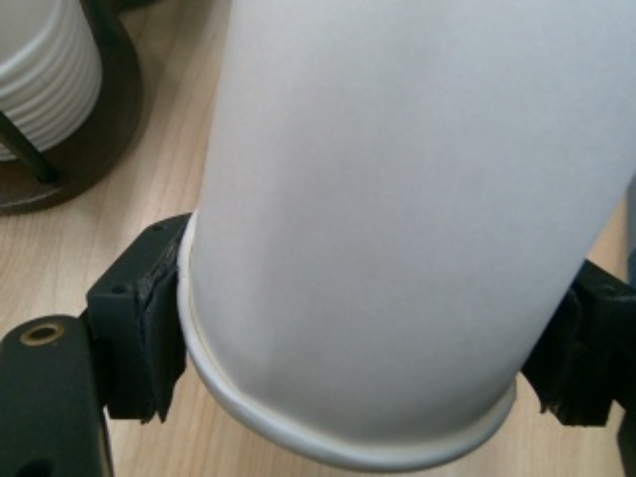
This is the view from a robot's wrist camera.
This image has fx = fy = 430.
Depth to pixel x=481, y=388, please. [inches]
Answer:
3 in
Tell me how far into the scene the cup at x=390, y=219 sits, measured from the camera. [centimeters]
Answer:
5 cm
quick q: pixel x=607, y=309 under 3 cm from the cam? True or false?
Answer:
false
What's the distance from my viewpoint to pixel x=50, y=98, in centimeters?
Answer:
14 cm
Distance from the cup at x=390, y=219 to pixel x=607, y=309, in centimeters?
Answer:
4 cm
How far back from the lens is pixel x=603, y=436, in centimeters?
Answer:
20 cm
